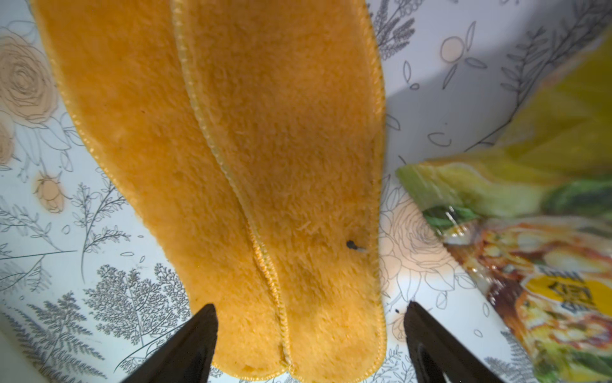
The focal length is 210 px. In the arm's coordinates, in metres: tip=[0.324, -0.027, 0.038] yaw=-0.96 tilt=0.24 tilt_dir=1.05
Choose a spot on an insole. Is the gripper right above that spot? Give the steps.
Insole: at (281, 63)
Where the gripper would land: (313, 290)
Error right in the picture: about -0.015 m
Error up in the picture: about 0.099 m
Picture right, in the arm's axes = (cos(yaw), sin(yaw)) = (cos(-0.96), sin(-0.96)) = (0.574, -0.819)
Picture up, in the arm's axes = (-sin(yaw), cos(yaw)) = (0.819, 0.574)
Move = error right * picture right + error up * picture up = -0.015 * (0.574, -0.819) + 0.099 * (0.819, 0.574) = (0.072, 0.069) m
New position = tip + move = (0.324, -0.027) + (0.072, 0.069) = (0.396, 0.042) m
Distance to move = sqrt(0.072^2 + 0.069^2) = 0.100 m
Lined up (within 0.02 m)? 0.100 >= 0.02, so no
